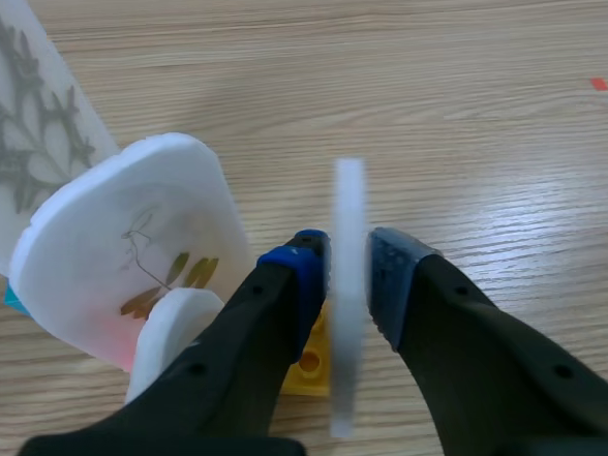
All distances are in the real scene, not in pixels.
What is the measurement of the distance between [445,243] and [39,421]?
17.8 centimetres

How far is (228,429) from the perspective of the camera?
7.4 centimetres

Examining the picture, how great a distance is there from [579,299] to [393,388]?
9.0 centimetres

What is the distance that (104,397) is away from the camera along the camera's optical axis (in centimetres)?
15.5

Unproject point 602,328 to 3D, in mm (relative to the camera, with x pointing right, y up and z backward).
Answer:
(123, -41, -162)

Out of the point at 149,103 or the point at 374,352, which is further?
the point at 149,103

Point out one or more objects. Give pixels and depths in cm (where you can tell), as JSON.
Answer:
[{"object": "larger leaf disc", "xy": [126, 234], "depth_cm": 9.6}, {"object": "yellow brick", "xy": [309, 365], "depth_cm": 15.2}, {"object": "thin white leaf disc", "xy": [347, 212]}]

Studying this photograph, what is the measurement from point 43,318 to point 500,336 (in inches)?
3.88

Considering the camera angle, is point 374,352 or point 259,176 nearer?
point 374,352

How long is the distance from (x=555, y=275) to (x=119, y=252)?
0.173m

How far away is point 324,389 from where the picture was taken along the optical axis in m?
0.144

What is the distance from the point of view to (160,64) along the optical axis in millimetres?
252

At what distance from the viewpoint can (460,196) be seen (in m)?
0.196

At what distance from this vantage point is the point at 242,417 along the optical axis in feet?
0.269

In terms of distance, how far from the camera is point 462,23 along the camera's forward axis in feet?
0.873

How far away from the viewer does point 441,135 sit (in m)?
0.216

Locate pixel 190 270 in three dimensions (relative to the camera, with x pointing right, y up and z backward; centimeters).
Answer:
(-3.4, -1.3, -12.4)
